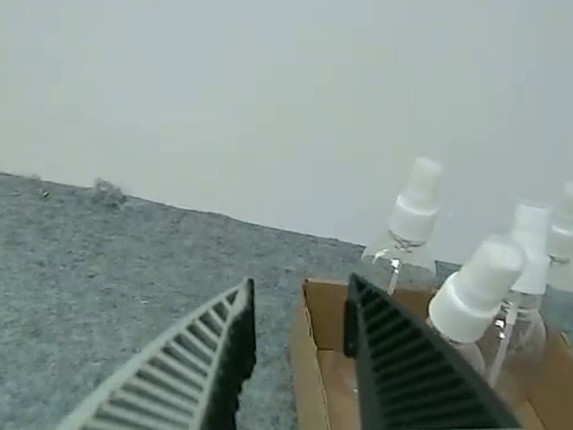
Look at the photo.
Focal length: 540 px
Could you figure out which of point [107, 363] and point [396, 72] is farther away?
[a] point [396, 72] [b] point [107, 363]
Answer: [a]
Who is nearer to the camera, point [72, 201] or point [329, 322]?
[a] point [329, 322] [b] point [72, 201]
Answer: [a]
I want to know how far point [15, 289] is from point [141, 135].
[a] 0.135 metres [b] 0.217 metres [c] 0.350 metres
Answer: [b]
From the camera, how far is point [228, 263]?
[a] 0.236 metres [b] 0.492 metres [c] 2.143 metres [d] 1.027 metres
Answer: [b]
Could you work out the distance between point [228, 263] and point [329, 322]?
[a] 0.063 metres [b] 0.121 metres [c] 0.033 metres
Answer: [b]
depth from camera for point [15, 289]
[a] 0.414 metres [b] 0.807 metres [c] 1.573 metres [d] 0.212 metres
Answer: [a]
Tell me the distance from the camera to point [141, 135].
[a] 0.574 metres [b] 0.273 metres
Answer: [a]
